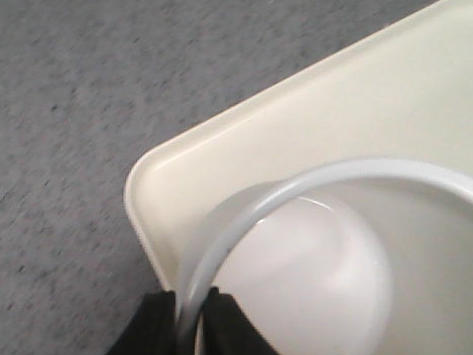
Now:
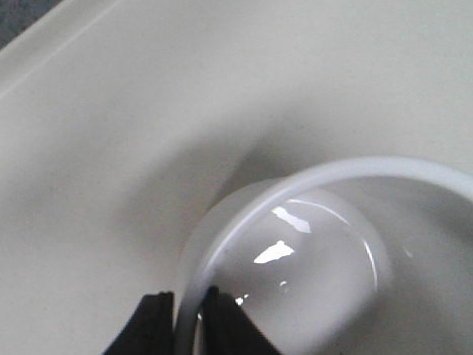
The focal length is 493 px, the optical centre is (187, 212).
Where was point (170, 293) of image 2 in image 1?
on the gripper
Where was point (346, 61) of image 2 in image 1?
[465, 123]
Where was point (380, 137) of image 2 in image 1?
out of view
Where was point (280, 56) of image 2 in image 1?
[424, 116]
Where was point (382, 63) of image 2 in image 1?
out of view
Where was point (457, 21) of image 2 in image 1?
out of view
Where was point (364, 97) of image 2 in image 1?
out of view
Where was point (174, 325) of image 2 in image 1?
on the gripper
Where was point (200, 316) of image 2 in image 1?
on the gripper
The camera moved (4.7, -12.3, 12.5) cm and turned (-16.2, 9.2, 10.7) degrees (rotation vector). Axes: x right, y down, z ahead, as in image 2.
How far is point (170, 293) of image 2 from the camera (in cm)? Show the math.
Match in image 1: it moves with the camera, so can't triangulate
Depth by eye ≈ 11.8 cm
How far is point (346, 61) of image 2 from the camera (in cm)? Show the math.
Match in image 1: (465, 123)
Lens distortion: small
With the camera's turn undone = (465, 123) rotated by (16.2, -9.2, -10.7) degrees = (358, -66)
Shift in y = -66 - 61 = -127 px
Pixels from centre = -66 - 212 = -278 px
Depth = (focal length × move down - pixels from centre × move ahead) / shift = (493 × (-12.3) - (-278) × 12.5) / (-127) = (-6063.9 - (-3475)) / (-127) = -2588.9 / (-127) = 20.4 cm
